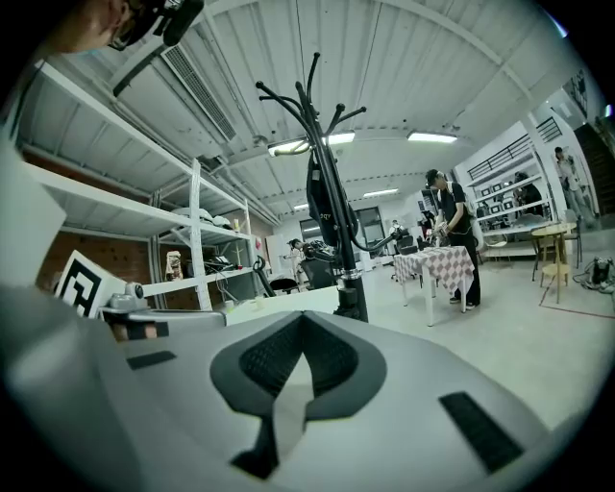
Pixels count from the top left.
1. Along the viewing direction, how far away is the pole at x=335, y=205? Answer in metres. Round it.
0.36 metres.
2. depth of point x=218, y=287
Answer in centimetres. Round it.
184 centimetres from the camera.
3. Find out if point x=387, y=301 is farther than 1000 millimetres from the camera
yes
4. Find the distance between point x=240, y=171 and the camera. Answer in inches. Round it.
Around 100 inches.
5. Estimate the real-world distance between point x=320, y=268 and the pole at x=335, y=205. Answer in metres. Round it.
1.98 metres
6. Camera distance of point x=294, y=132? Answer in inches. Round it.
Close to 75 inches.
